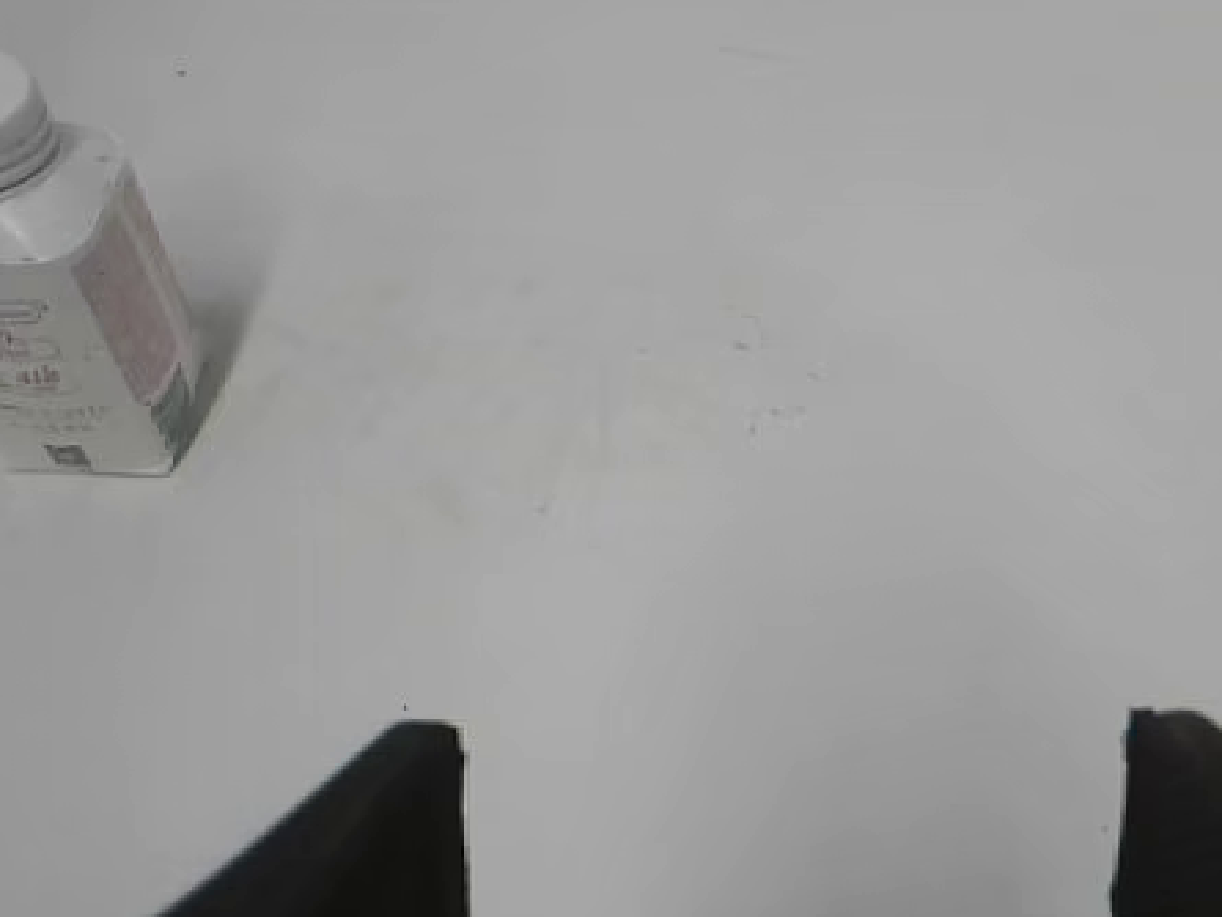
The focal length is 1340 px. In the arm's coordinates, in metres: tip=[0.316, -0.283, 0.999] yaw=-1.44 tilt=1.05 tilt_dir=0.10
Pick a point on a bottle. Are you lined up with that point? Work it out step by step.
Bottle: at (61, 295)
Going straight down, the gripper lands: below the image
Gap right in the image: about -0.187 m
Gap up in the image: about 0.220 m
Image right, in the arm's axes = (cos(yaw), sin(yaw)) = (cos(-1.44), sin(-1.44)) = (0.130, -0.991)
Image up, in the arm's axes = (-sin(yaw), cos(yaw)) = (0.991, 0.130)
Move = gap right * image right + gap up * image up = -0.187 * (0.130, -0.991) + 0.220 * (0.991, 0.130) = (0.194, 0.214) m
Target = tip + move = (0.316, -0.283) + (0.194, 0.214) = (0.510, -0.069) m
Length of the move = sqrt(0.194^2 + 0.214^2) = 0.289 m
Lined up (within 0.02 m)? 0.289 >= 0.02, so no
